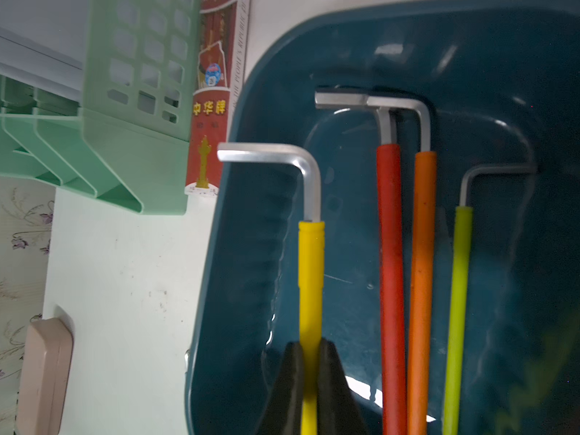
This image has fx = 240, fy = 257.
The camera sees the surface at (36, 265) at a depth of 17.9 inches.
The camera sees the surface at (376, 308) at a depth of 6.2 inches.
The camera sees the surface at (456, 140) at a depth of 5.3 inches.
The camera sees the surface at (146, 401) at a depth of 11.2 inches.
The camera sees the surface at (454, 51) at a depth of 4.1 inches.
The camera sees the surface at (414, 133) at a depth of 5.7 inches.
